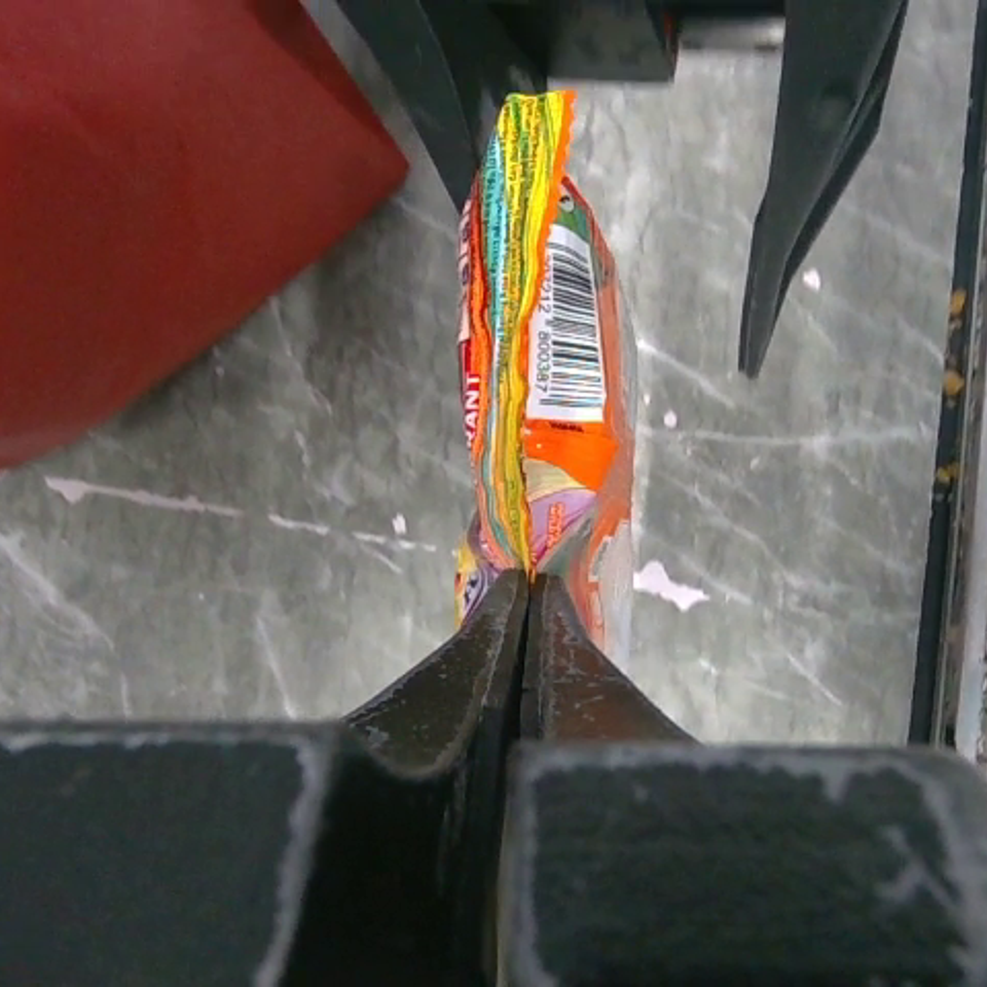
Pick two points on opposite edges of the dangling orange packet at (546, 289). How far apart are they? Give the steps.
Physical span ≈ 8.5 cm
Edge pixels: (545, 572), (548, 93)
Apparent span = √((548 - 545)² + (572 - 93)²) = 479 px
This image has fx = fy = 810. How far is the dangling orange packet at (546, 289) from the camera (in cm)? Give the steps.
Distance from the camera = focal length · physical span / apparent span = 810 · 8.5 / 479 = 14.4 cm
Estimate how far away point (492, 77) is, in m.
0.20
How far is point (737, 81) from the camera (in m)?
0.44
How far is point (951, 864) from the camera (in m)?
0.03
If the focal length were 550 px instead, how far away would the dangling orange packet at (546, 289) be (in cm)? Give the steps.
Distance from the camera = focal length · physical span / apparent span = 550 · 8.5 / 479 = 9.8 cm
